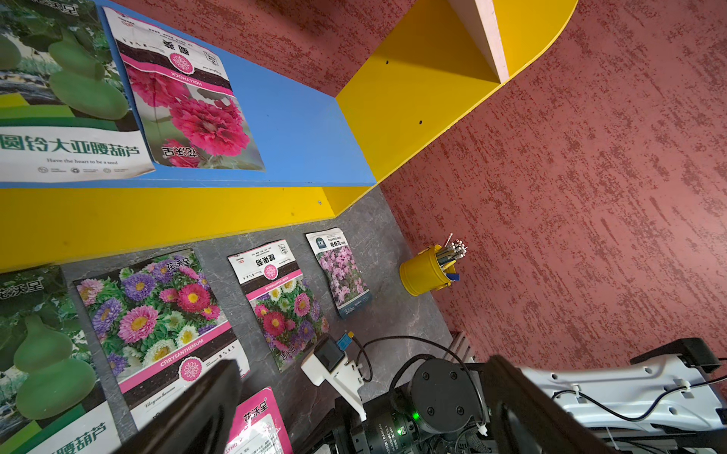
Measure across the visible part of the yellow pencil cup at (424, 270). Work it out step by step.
Physical span ≈ 11.1 cm
Opposite edges: (400, 279), (439, 266)
Span in pixels = √((439 − 400)² + (279 − 266)²) = 41 px
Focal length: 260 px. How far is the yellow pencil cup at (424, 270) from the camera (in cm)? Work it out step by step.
Distance from the camera = focal length × physical span ÷ span in pixels = 260 × 11.1 ÷ 41 = 70.4 cm
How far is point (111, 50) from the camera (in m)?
0.23
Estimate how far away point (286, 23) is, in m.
0.50
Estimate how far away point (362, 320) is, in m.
0.52
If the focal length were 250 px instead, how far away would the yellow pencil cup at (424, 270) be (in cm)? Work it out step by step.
Distance from the camera = focal length × physical span ÷ span in pixels = 250 × 11.1 ÷ 41 = 67.7 cm
